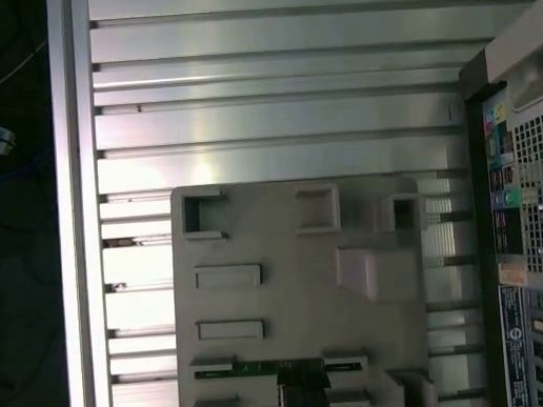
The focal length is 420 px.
[request] Please determine whether the point at (381, 287) is closer to the camera than the grey fixture plate @ (298, 306). Answer yes or no.
[reply] Yes
[request] Please determine whether the point at (147, 137) is closer to the camera than the point at (338, 214). Answer yes or no.
[reply] No
[request] Between the point at (334, 309) and the grey fixture plate @ (298, 306), what's the distance? Tell me briefly.
[reply] I'd say 3.1 centimeters.
[request] How far apart are the point at (147, 137) and the point at (390, 64) in real space, point to point? Tell me briefly.
[reply] Just about 22.9 centimeters.
[request] If I'm looking through this camera, how far away is the point at (334, 309)? Tell me briefly.
[reply] 35.5 centimeters.
[request] How far away does the point at (280, 320) sit from the point where this was shot? Tell me briefly.
[reply] I'd say 35.3 centimeters.
[request] Can you tell how far the point at (390, 64) is from the camera? Tell me briefly.
[reply] Roughly 38.4 centimeters from the viewpoint.
